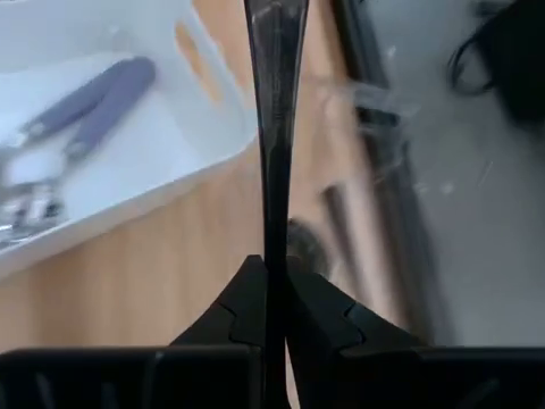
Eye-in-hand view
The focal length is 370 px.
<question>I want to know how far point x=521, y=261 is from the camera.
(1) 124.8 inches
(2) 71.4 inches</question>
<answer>2</answer>
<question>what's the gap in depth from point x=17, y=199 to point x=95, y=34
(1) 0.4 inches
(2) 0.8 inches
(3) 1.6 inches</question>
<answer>3</answer>
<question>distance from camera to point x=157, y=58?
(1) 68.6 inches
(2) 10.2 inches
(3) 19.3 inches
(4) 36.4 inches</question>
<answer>2</answer>
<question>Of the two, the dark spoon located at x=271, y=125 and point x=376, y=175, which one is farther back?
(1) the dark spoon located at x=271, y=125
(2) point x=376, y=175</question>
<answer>2</answer>
